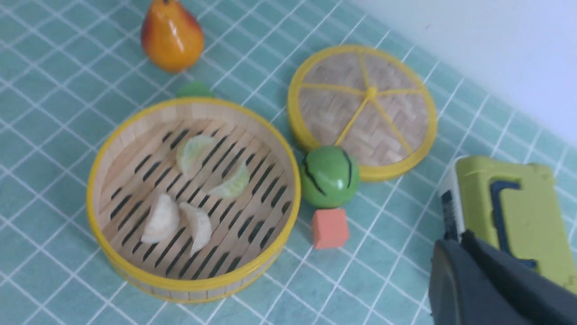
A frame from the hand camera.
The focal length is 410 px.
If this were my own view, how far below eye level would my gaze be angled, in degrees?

63

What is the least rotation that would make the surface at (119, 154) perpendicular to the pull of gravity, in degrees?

65

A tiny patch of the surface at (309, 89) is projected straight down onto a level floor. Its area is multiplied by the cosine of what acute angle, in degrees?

8

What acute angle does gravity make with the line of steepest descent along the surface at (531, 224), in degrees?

87

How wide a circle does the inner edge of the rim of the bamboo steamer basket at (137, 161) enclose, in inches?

8.0

